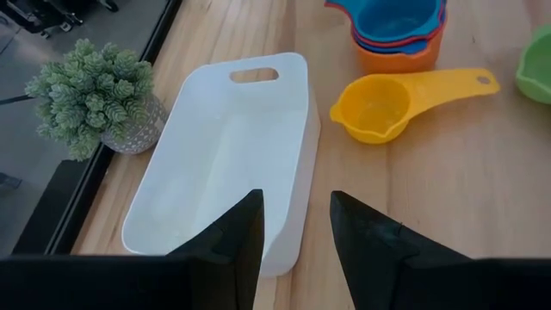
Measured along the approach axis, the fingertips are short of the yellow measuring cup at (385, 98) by 0.172 m.
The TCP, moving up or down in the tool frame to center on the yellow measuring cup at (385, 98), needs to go 0.018 m up.
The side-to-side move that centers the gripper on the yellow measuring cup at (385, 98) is 0.092 m to the right.
